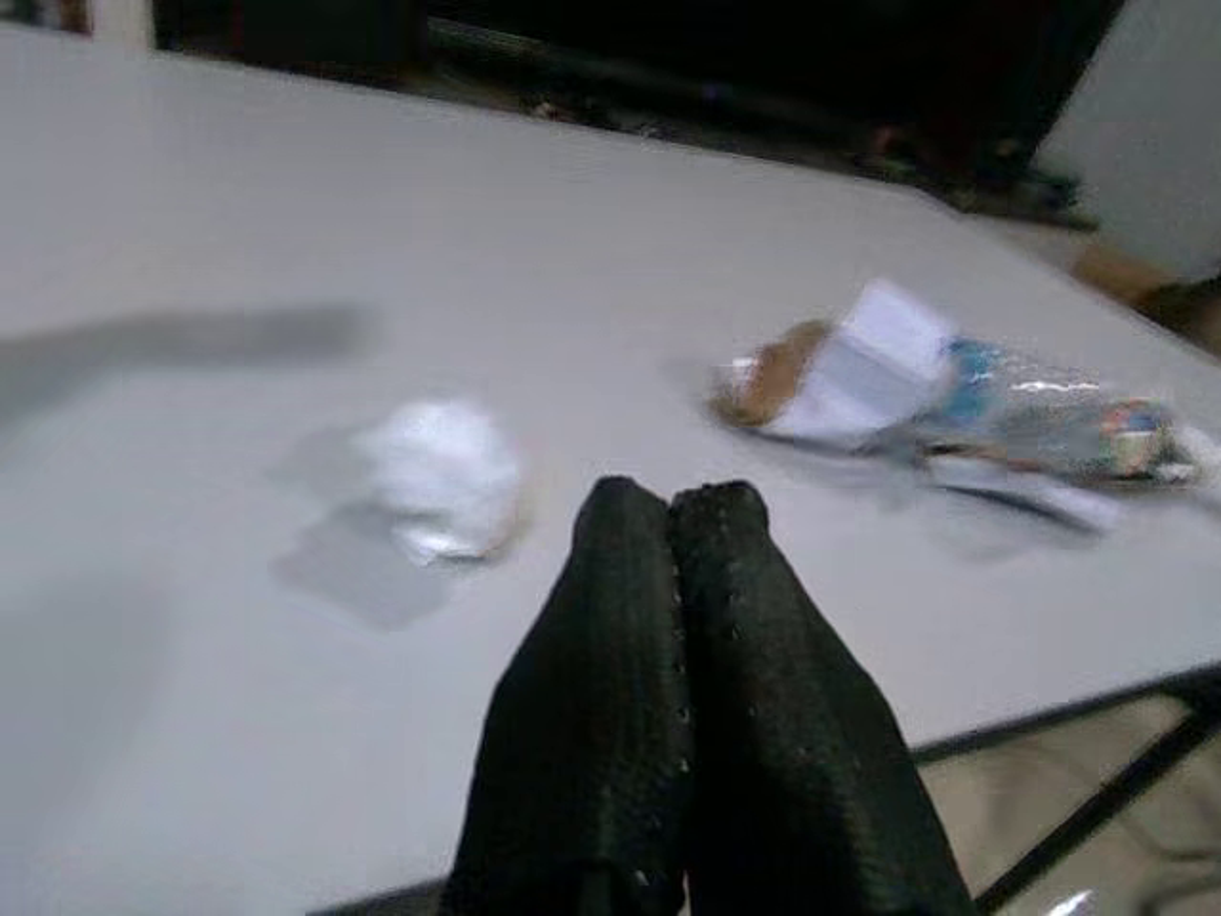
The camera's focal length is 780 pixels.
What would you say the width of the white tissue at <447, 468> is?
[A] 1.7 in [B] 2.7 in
A
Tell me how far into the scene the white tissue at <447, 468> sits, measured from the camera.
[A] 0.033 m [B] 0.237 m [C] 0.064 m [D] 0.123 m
B
